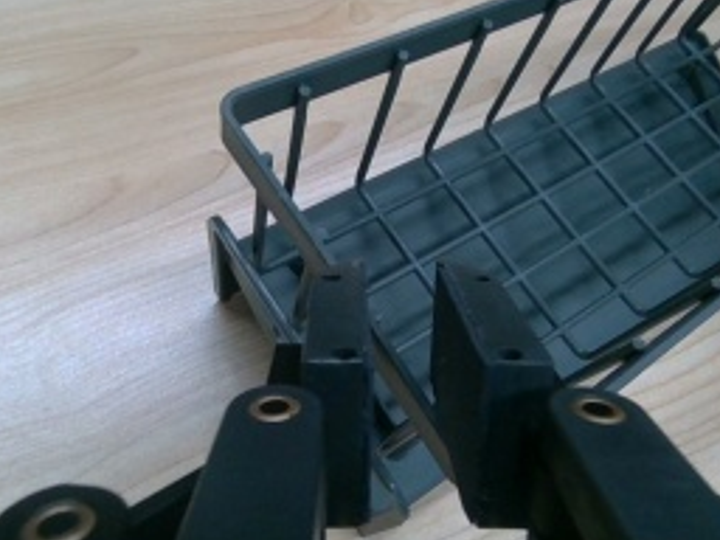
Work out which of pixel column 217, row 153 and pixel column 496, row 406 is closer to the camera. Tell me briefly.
Pixel column 496, row 406, by the look of it.
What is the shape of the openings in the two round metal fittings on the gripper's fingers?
The openings are round.
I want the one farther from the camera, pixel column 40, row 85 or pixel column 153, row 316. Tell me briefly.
I think pixel column 40, row 85.
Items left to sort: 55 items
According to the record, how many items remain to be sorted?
55 items.
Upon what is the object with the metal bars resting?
On a light wood-grain surface.
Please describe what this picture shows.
The picture shows the dark jaws of a gripper positioned at the edge of a dark wire rack with a grid base, which stands on a light surface with a wood-grain pattern.
